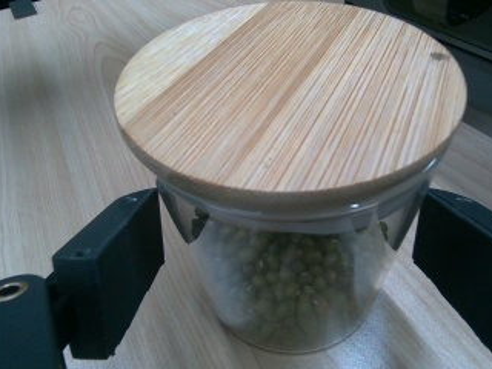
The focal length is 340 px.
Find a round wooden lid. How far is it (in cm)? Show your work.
Location: (289, 102)
Endpoints: (116, 106), (463, 106)
Apparent size = 463 - 116 = 347 px
Real size ≈ 6.6 cm
Depth = focal length · real size / apparent size = 340 · 6.6 / 347 = 6.5 cm
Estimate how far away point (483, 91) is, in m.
0.161
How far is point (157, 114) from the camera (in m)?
0.063
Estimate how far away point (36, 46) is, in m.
0.284
